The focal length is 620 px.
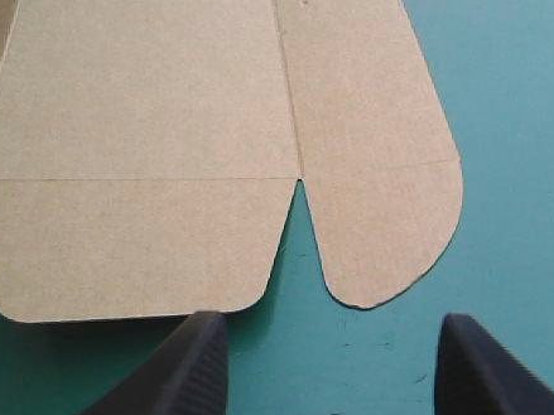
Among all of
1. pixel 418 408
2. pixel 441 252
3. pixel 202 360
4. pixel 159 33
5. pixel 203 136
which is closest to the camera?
pixel 202 360

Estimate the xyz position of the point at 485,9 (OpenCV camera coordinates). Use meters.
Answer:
(0.160, -0.152, 0.467)

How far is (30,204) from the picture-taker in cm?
34.9

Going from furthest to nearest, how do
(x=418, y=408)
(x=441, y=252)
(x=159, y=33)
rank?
(x=159, y=33)
(x=441, y=252)
(x=418, y=408)

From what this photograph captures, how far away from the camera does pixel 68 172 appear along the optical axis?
0.368 metres

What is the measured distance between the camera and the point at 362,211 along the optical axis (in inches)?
14.21

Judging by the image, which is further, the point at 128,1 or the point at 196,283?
the point at 128,1

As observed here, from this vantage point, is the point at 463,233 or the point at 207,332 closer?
the point at 207,332

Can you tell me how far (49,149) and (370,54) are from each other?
22.4 centimetres

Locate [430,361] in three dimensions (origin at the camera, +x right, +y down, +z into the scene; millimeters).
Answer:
(75, 75, 303)

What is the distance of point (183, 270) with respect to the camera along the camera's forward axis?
1.064ft

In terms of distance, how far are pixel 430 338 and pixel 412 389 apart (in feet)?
0.092

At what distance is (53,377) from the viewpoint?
0.320 m

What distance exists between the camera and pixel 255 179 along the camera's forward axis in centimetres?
37.6

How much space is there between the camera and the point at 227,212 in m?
0.356

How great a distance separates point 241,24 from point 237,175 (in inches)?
6.14

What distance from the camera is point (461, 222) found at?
350 millimetres

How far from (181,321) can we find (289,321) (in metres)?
0.056

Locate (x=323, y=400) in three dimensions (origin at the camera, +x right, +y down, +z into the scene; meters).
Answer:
(0.022, 0.091, 0.297)

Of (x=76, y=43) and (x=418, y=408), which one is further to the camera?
(x=76, y=43)

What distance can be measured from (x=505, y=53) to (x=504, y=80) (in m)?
0.029

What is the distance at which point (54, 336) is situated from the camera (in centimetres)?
33.4

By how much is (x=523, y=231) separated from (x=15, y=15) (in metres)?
0.377
